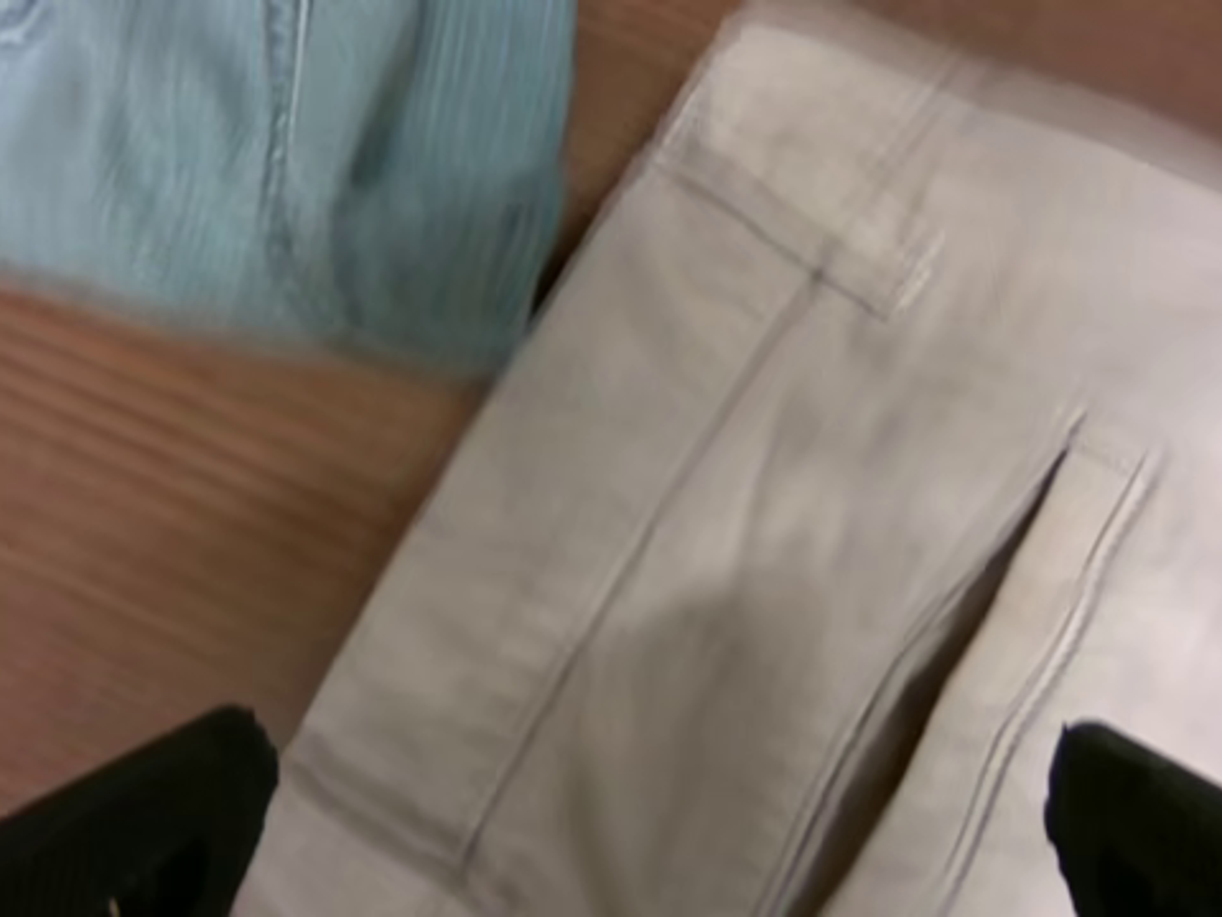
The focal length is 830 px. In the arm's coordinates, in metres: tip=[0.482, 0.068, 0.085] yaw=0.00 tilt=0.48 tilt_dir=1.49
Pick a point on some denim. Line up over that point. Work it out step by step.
Denim: pixel (260, 166)
Going straight down, the gripper lands at: (639, 622)
Offset right in the image ≈ -0.066 m
Offset up in the image ≈ 0.083 m
Image right, in the arm's axes = (cos(yaw), sin(yaw)) = (cos(0.00), sin(0.00)) = (1.000, 0.000)
Image up, in the arm's axes = (-sin(yaw), cos(yaw)) = (0.000, 1.000)
Move = offset right * image right + offset up * image up = -0.066 * (1.000, 0.000) + 0.083 * (0.000, 1.000) = (-0.066, 0.083) m
Goal = tip + move = (0.482, 0.068) + (-0.066, 0.083) = (0.416, 0.151) m
Distance to move = sqrt((-0.066)^2 + 0.083^2) = 0.106 m
Lined up before moving (within 0.02 m)? 0.106 >= 0.02, so no
